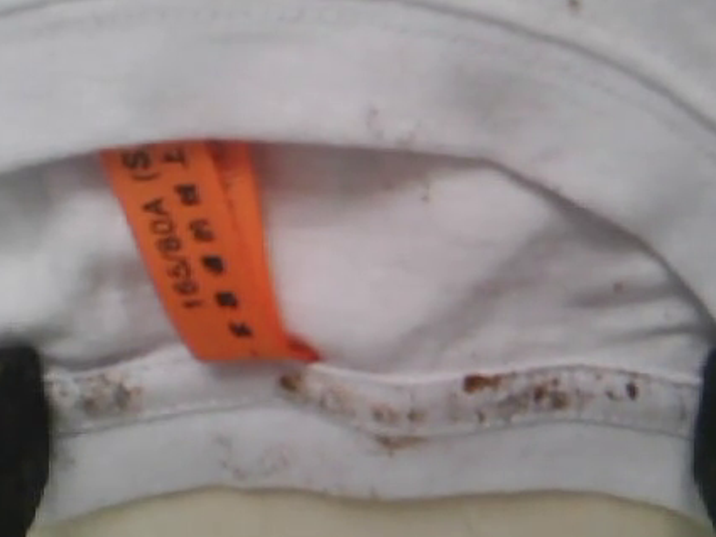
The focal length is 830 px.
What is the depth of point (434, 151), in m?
0.103
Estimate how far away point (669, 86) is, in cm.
10.2
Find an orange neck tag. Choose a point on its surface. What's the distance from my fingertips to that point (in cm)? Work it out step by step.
Where the fingertips would meet: at (378, 408), depth ≈ 12.0 cm
Orange neck tag: at (210, 252), depth ≈ 10.6 cm
Forward = object depth - fingertip depth = 10.6 - 12.0 = -1.4 cm
Right of the fingertips ≈ -2.2 cm
Down from the fingertips ≈ -2.4 cm
Total distance = √(forward² + right² + down²) = √((-1.4)² + (-2.2)² + (-2.4)²) = 3.5 cm
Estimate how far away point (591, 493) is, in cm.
12.6
